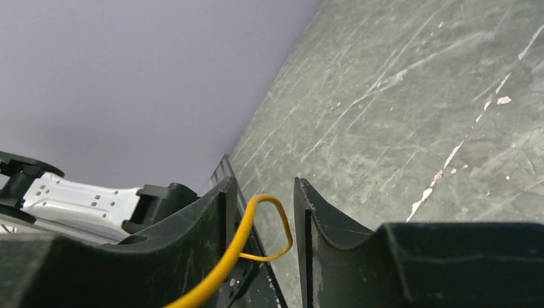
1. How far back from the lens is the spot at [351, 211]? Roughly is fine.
The spot at [351, 211] sits about 29 cm away.
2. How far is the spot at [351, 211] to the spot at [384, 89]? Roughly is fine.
Somewhere around 14 cm.
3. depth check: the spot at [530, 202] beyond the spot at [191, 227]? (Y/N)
Y
